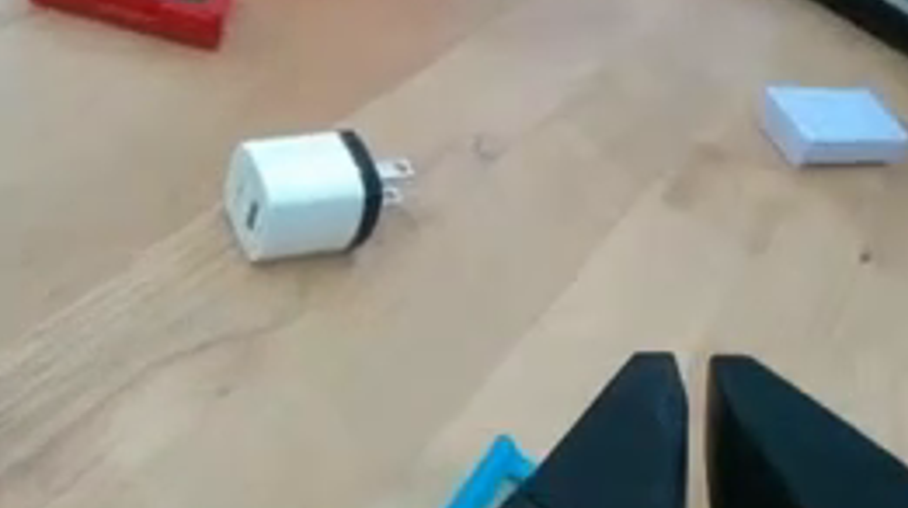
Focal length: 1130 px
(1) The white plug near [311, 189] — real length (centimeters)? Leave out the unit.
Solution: 4.8
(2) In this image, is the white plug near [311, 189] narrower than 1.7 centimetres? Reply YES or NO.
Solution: NO.
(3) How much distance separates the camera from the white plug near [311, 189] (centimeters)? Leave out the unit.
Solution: 30.6
